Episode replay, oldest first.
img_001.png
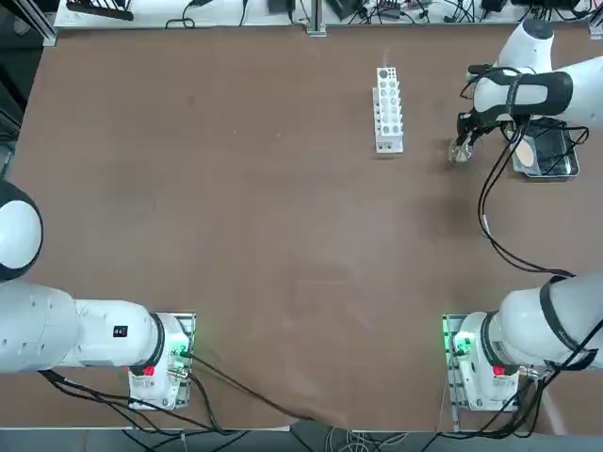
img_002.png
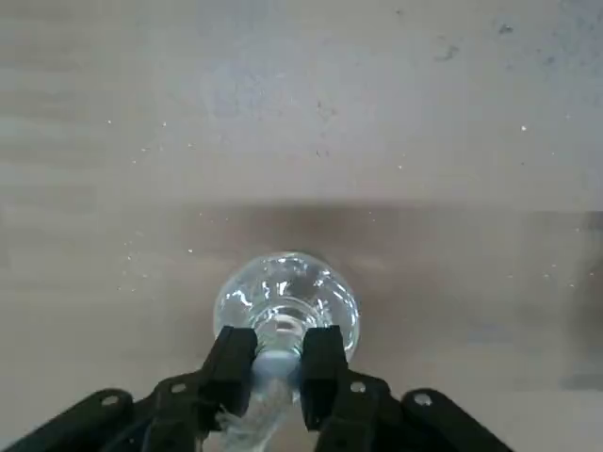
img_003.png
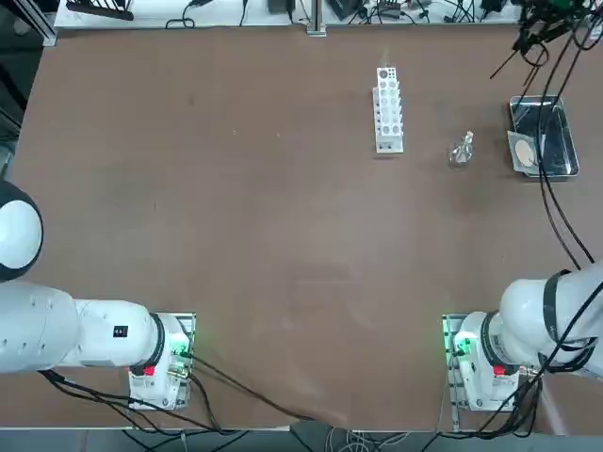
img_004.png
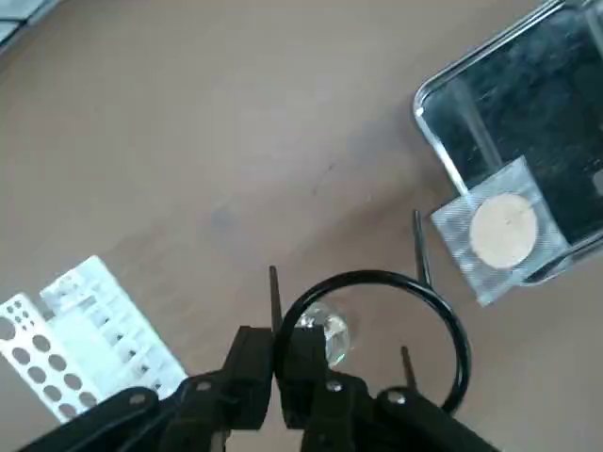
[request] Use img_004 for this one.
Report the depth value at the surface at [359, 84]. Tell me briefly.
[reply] Depth: 40.0 cm.
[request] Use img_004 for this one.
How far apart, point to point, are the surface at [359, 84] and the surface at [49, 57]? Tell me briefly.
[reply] About 36.3 cm apart.
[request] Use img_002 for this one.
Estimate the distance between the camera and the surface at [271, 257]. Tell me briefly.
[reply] About 23.4 cm from the camera.
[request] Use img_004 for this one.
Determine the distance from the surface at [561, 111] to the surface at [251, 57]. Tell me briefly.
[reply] It's about 34.1 cm.
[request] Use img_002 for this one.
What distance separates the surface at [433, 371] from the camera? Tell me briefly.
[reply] Depth: 25.1 cm.
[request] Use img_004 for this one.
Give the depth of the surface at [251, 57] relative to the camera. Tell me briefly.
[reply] Approximately 40.3 cm.
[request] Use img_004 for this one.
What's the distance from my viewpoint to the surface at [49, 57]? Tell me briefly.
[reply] It's roughly 42.4 cm from the lens.
